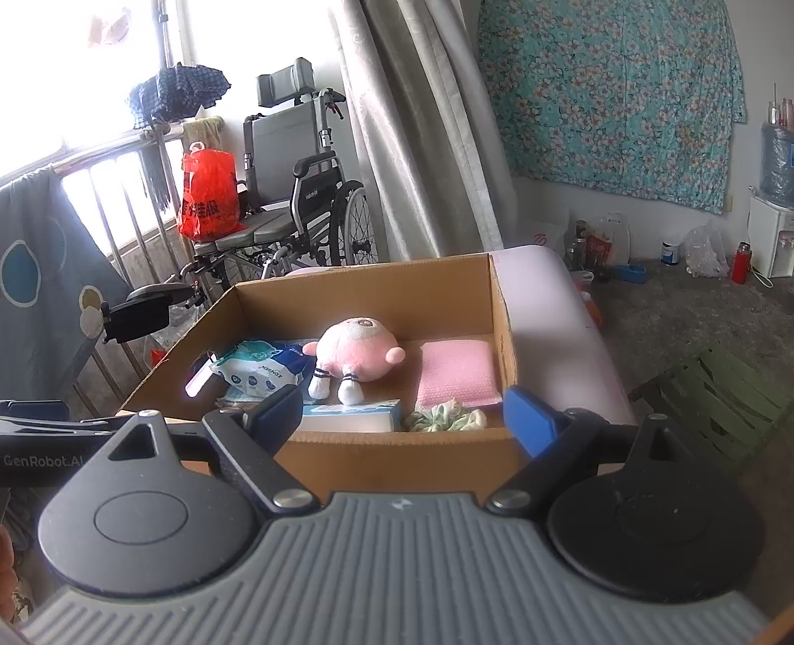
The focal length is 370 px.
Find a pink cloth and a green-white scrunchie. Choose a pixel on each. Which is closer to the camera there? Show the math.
Pink cloth: pixel (456, 369), depth ≈ 41.5 cm
Green-white scrunchie: pixel (442, 422), depth ≈ 34.2 cm
Compare the depths: 34.2 < 41.5
Closer: green-white scrunchie
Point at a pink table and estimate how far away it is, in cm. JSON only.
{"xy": [551, 307], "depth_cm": 55.1}
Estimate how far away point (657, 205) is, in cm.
142.0
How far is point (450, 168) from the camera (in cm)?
99.2
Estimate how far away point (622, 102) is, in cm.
121.3
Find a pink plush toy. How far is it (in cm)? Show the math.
Pixel: (359, 350)
Edge pixels: (310, 395), (383, 325)
Span in the image = √((383 − 310)² + (395 − 325)²) = 101 px
Physical span ≈ 12.3 cm
Depth = focal length × physical span / span in the image = 370 × 12.3 / 101 = 45.1 cm
